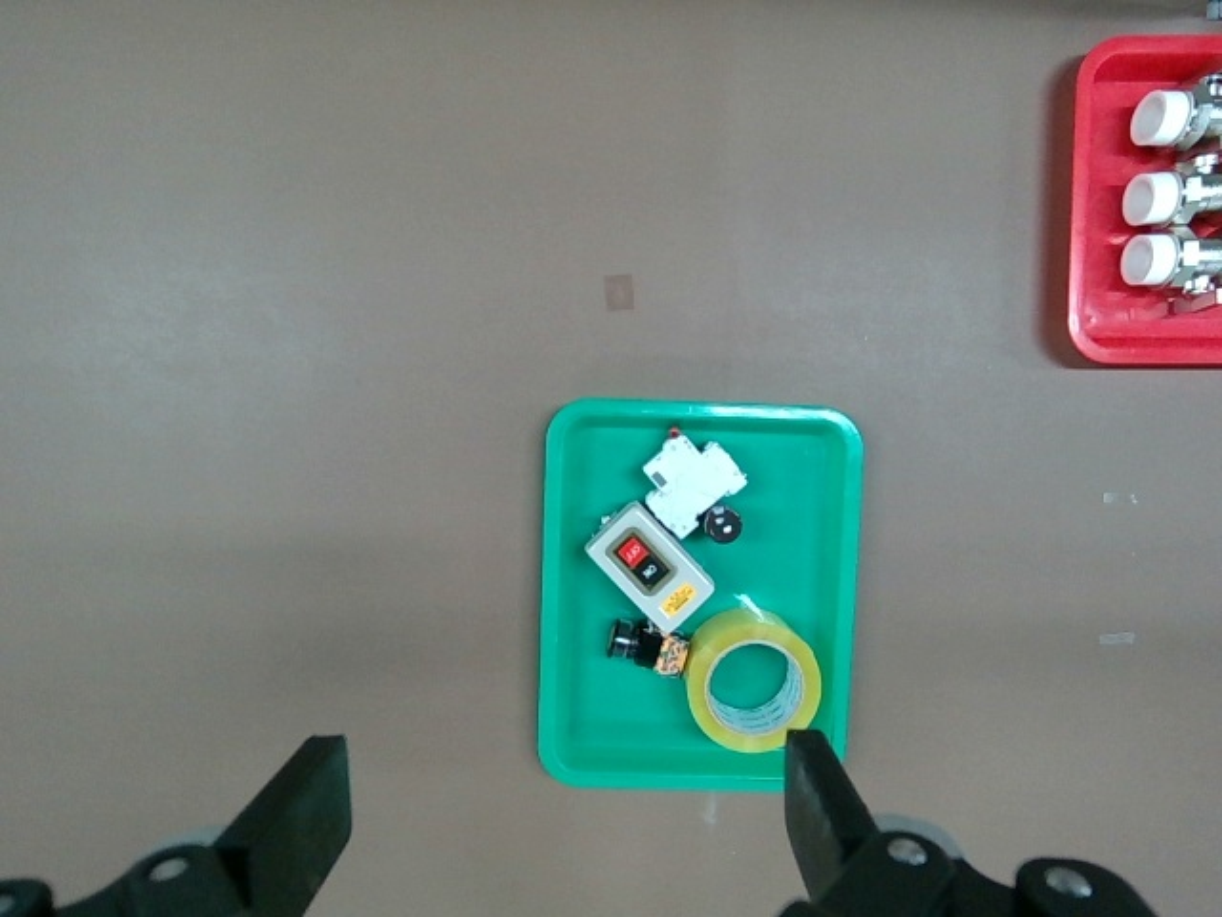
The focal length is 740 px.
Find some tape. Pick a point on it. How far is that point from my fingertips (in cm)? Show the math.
Where the fingertips would meet: pixel (570, 746), depth ≈ 16.4 cm
Tape: pixel (736, 726), depth ≈ 61.5 cm
Ahead = object depth − fingertip depth = 61.5 − 16.4 = 45.1 cm
Right of the fingertips ≈ 11.0 cm
Down from the fingertips ≈ 15.5 cm
Total distance = √(ahead² + right² + down²) = √(45.1² + 11.0² + 15.5²) = 48.9 cm
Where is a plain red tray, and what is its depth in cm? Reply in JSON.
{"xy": [1121, 323], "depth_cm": 63.1}
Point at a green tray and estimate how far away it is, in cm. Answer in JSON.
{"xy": [617, 726], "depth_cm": 65.5}
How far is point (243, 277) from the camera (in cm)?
62.2
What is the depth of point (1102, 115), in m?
0.618
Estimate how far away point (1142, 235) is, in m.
0.605
